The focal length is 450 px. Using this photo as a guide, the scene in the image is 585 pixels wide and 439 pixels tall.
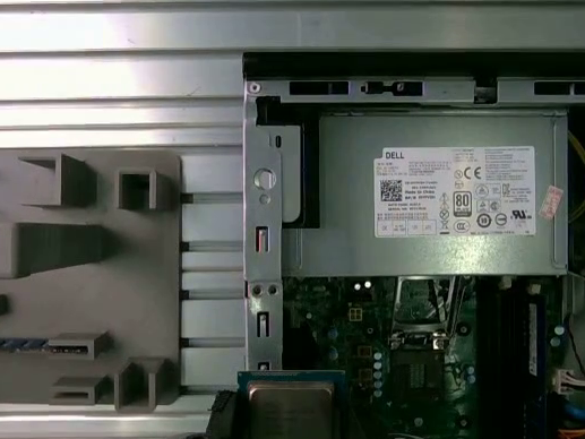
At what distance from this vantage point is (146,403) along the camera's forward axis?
0.324 metres

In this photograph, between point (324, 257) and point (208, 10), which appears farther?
point (208, 10)

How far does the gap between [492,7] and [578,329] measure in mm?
278

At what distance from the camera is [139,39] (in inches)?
14.48

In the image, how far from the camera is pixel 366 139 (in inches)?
8.50

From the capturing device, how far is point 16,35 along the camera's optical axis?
1.188 feet

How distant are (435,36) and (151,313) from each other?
1.074 ft

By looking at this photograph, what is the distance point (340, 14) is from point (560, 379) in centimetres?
33.4

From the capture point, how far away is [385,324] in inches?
14.02

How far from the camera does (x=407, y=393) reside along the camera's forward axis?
1.168ft

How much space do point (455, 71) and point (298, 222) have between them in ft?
0.323

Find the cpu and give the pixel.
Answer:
[289, 425]

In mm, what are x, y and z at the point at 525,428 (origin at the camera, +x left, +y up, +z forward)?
(-182, -163, 353)

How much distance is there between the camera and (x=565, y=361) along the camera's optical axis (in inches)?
14.79

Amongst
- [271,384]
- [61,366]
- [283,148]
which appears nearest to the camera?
[271,384]

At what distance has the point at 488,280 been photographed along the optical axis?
357 mm

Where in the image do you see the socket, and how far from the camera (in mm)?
(427,317), 359 mm

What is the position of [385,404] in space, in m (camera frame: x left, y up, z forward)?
(-0.074, -0.147, 0.355)

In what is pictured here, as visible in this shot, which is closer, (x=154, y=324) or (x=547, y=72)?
(x=547, y=72)
